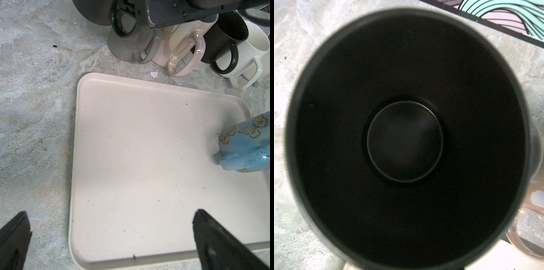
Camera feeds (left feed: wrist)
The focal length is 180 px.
Looking at the image, how far left or right of the fingertips is the grey mug located at column 121, row 46?

0.019 m right or so.

How far laterally do the gripper fingers have to travel to be aligned with the blue butterfly mug located at column 267, row 139?

Best guess: 0.238 m right.

Along the gripper's axis, how far is the grey mug located at column 121, row 46 ahead of the jaws?

0.295 m or so.

How far should the end effector advance along its axis to be level with the blue butterfly mug located at column 267, row 139?

Close to 0.163 m.

up or down in the picture so the gripper points at the grey mug located at column 121, row 46

Go up.

